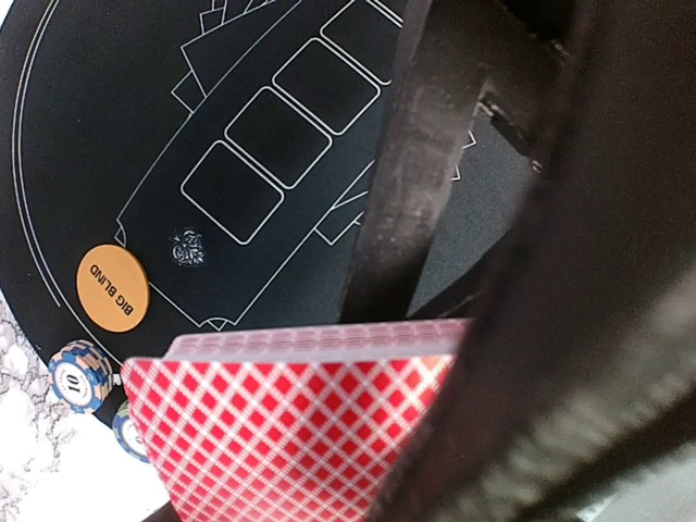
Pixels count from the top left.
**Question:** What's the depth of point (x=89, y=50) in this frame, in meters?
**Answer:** The depth is 0.147m.

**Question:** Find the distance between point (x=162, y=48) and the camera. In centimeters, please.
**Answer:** About 15.3cm from the camera.

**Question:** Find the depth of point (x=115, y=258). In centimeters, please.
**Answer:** I'd say 16.8cm.

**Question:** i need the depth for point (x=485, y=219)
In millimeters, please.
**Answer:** Maybe 184mm.

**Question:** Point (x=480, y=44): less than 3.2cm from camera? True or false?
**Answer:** False.

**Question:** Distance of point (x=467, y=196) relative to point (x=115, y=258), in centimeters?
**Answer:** My estimate is 18.9cm.

